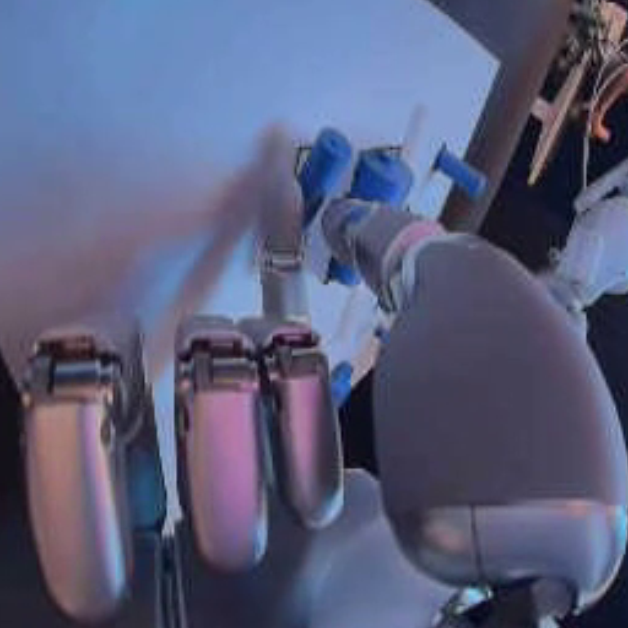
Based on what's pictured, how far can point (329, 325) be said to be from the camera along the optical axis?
278mm

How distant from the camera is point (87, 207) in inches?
3.39

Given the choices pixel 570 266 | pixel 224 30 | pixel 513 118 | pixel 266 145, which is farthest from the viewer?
pixel 513 118

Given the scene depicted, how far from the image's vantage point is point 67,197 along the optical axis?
80 millimetres

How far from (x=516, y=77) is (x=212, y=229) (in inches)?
16.56

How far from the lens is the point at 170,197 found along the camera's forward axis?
0.352 feet

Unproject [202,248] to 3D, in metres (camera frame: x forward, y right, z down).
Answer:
(0.131, -0.046, -0.021)

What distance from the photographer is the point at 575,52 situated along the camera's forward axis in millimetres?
960

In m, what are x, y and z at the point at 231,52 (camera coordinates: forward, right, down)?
(0.094, -0.028, -0.068)

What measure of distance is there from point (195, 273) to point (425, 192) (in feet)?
0.706

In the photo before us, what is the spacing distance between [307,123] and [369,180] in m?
0.035

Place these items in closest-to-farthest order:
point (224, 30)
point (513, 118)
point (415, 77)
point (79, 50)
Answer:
point (79, 50)
point (224, 30)
point (415, 77)
point (513, 118)

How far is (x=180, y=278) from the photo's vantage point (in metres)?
0.130

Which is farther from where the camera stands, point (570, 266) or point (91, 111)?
point (570, 266)

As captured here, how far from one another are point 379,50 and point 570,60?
1.586 m

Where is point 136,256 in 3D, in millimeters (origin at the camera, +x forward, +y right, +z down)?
(109, -64, -15)

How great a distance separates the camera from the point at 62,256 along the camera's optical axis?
0.087m

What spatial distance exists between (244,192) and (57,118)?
7.5 centimetres

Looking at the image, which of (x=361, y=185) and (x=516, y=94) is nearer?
(x=361, y=185)

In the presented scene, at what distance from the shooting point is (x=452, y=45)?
0.185 m

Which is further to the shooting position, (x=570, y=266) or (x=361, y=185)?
(x=570, y=266)

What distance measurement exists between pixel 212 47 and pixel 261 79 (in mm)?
23

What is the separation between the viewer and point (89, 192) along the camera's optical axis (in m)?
0.085
